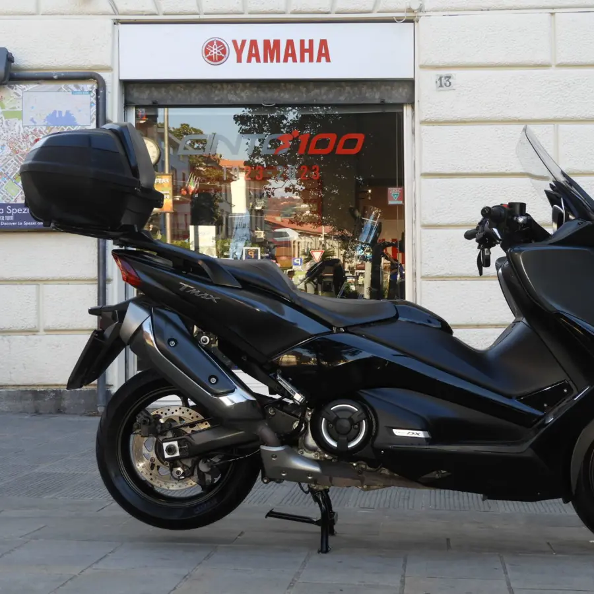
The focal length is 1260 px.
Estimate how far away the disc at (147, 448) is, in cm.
422.0
